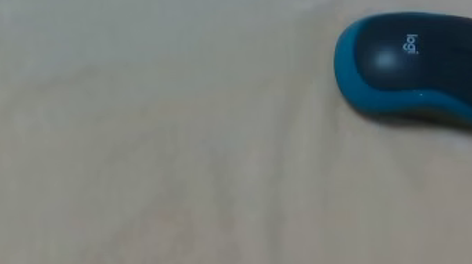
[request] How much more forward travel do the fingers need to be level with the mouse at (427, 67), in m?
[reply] About 0.268 meters, forward only.
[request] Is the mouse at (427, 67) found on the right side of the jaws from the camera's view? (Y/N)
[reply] Y.
